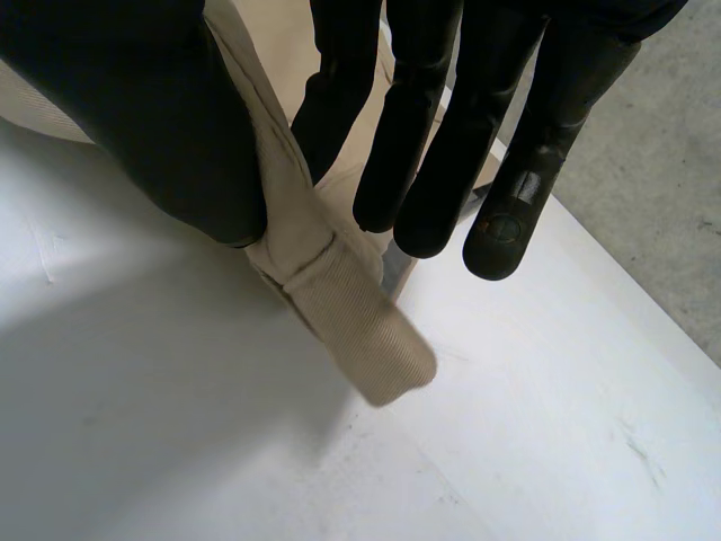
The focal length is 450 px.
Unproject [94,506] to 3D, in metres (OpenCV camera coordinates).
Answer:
(-0.066, 0.060, 0.110)

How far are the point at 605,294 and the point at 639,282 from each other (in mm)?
187

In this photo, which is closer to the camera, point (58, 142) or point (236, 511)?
point (236, 511)

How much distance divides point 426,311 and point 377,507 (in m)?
0.116

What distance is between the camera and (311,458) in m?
0.153

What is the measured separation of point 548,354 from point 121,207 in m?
0.273

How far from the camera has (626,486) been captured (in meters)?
0.261

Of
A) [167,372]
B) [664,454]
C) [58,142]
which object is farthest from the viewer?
[664,454]

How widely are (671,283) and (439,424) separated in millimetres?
554

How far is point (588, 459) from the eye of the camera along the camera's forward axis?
25.4cm

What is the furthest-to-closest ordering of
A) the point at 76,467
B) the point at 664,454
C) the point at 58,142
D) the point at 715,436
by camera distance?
the point at 715,436 > the point at 664,454 > the point at 58,142 > the point at 76,467

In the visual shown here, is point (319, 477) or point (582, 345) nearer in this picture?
point (319, 477)

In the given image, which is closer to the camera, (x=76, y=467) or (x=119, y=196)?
(x=76, y=467)

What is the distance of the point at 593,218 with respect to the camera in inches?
24.31

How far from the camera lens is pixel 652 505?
0.868 ft

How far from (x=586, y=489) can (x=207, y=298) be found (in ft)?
0.720

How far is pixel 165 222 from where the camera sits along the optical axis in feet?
0.591

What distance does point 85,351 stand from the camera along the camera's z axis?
132 millimetres

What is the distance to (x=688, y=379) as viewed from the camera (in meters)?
0.468

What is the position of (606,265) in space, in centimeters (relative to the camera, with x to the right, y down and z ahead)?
(32.0, -0.2, 56.5)

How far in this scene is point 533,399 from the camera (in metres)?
0.259

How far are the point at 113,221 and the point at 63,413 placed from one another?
0.244 feet

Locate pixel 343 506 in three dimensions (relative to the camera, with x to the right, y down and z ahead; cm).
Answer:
(-0.5, 8.1, 14.9)
